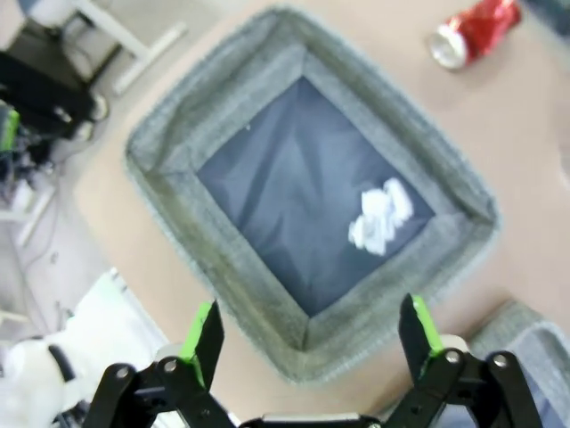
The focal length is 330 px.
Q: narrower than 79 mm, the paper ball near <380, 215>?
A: Yes.
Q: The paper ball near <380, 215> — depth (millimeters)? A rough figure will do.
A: Somewhere near 304 mm.
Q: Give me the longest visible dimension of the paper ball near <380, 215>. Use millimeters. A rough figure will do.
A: Best guess, 75 mm.
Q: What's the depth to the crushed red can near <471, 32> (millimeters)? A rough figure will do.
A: I'd say 258 mm.
